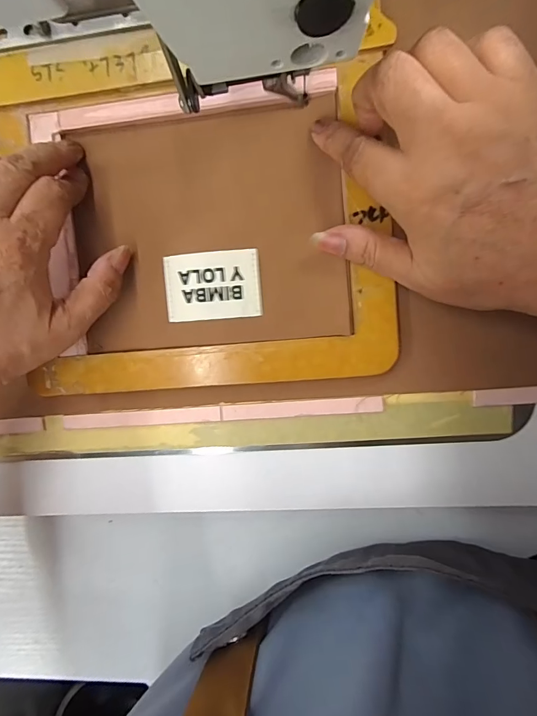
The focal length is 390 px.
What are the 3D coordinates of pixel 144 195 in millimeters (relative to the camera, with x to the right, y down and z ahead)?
(-77, -101, 240)

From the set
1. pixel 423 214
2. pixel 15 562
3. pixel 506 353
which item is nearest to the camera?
pixel 423 214

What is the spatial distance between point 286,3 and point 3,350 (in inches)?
7.87

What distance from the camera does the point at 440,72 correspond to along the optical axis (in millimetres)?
165

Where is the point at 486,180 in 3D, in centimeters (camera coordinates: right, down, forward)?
(9.4, -7.6, 16.6)

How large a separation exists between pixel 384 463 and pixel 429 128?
19.9cm

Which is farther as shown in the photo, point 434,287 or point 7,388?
point 7,388

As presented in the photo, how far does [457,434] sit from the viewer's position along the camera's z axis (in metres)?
0.238

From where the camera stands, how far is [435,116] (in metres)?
0.165

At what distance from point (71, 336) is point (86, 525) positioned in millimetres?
158

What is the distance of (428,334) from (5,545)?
14.81 inches

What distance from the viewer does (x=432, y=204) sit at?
174 mm

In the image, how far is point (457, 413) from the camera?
23.5 cm

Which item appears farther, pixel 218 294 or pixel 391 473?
pixel 391 473

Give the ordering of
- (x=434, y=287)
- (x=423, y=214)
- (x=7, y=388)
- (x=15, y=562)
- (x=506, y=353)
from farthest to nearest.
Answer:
(x=15, y=562)
(x=7, y=388)
(x=506, y=353)
(x=434, y=287)
(x=423, y=214)

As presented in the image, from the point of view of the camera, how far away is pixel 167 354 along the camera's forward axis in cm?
24.5

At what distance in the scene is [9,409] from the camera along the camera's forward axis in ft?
0.856

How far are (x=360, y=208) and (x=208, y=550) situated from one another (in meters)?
0.258

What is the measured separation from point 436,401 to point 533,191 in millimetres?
121

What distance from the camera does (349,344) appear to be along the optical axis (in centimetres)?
22.9

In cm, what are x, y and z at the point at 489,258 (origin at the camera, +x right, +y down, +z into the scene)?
(10.1, -4.6, 17.7)

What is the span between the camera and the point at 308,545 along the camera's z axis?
0.905 feet
